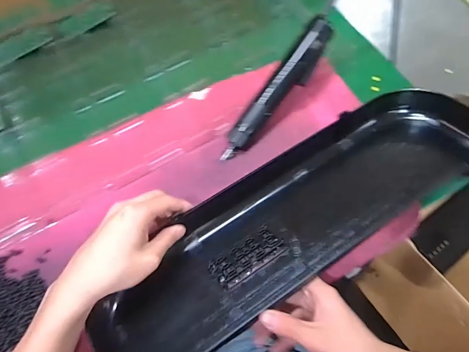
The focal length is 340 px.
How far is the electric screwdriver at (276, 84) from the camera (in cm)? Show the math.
Edge pixels: (327, 16), (222, 160)
Real size across the view ≈ 23.8 cm
Size in pixels = √((327 − 222)² + (160 − 16)²) = 178 px
Distance from the camera = focal length × real size ÷ size in pixels = 340 × 23.8 ÷ 178 = 45.5 cm
